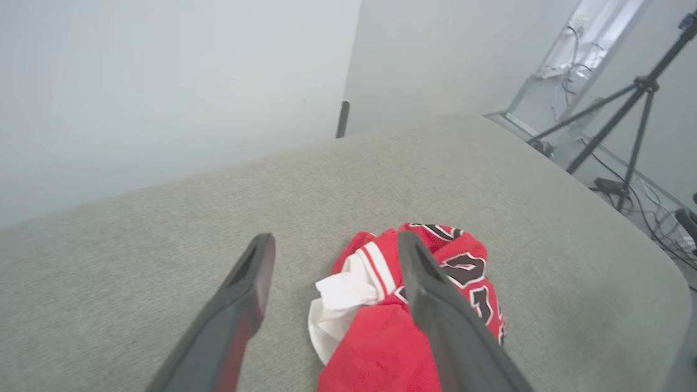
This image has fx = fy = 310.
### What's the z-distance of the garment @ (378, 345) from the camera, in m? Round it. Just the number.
0.21

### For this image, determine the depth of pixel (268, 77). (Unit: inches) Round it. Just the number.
22

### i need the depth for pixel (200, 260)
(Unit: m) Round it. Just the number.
0.29

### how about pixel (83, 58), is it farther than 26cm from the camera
yes

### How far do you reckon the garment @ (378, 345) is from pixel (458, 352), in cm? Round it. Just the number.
16

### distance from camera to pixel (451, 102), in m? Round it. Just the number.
1.08

